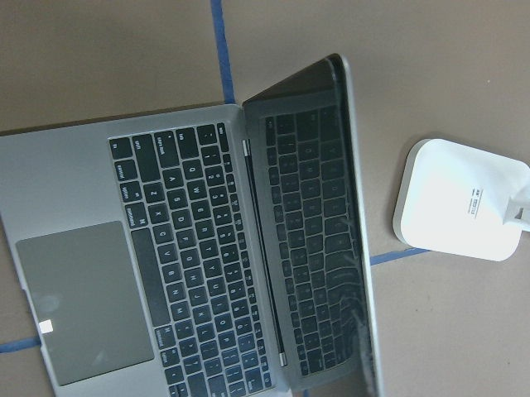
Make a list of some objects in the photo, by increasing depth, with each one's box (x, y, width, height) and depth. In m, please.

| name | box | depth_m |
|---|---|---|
| silver laptop | [0, 55, 383, 342] | 0.367 |
| white lamp base | [393, 139, 137, 122] | 0.422 |

